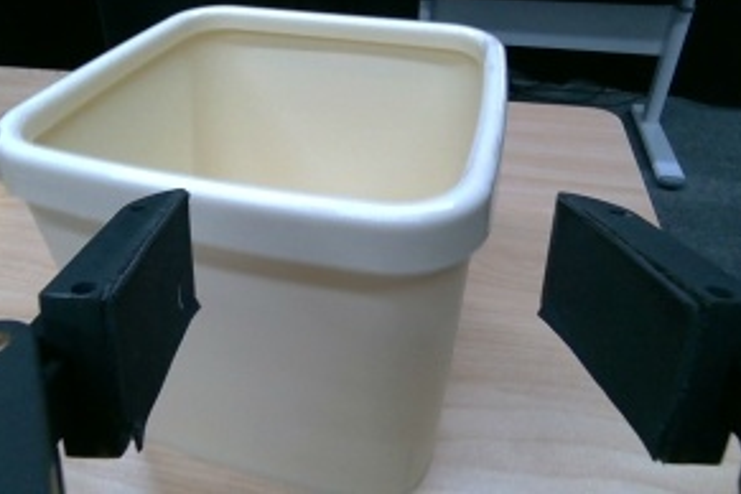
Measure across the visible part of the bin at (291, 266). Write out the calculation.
Physical size ~ 21.4 cm
Edge pixels: (214, 459), (259, 8)
Apparent size = sqrt((259 - 214)**2 + (459 - 8)**2) = 453 px
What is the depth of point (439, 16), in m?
1.84
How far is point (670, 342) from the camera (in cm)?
6.8
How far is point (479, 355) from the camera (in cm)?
27.8
